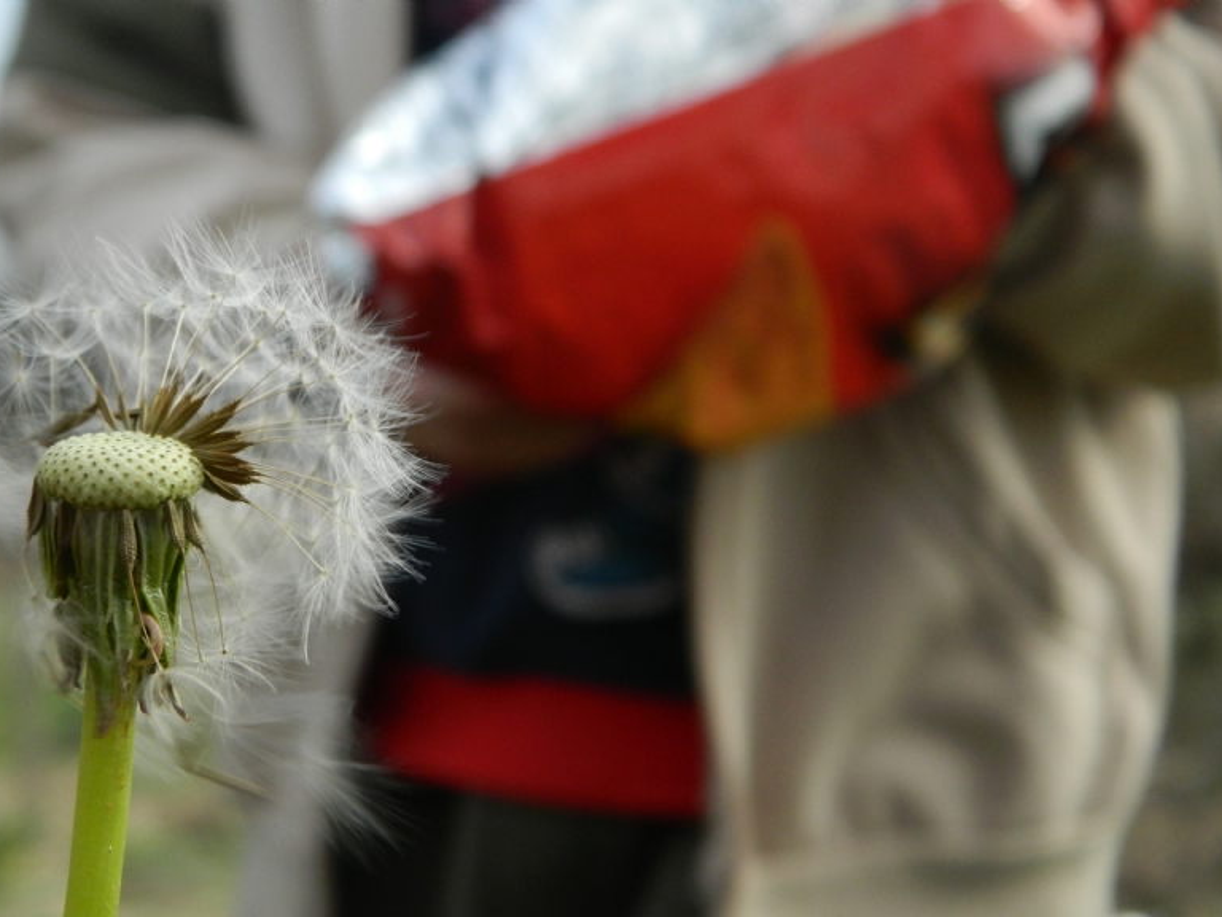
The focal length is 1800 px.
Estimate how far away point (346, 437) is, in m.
0.140
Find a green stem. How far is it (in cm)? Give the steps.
Location: (99, 809)
Edge pixels: (93, 914), (99, 678)
Size in the image = √((99 - 93)² + (914 - 678)²) = 236 px
Real size ≈ 1.5 cm
Depth = focal length × real size / size in the image = 1800 × 1.5 / 236 = 11.4 cm
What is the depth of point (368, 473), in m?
0.138
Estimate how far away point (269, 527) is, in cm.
14.2
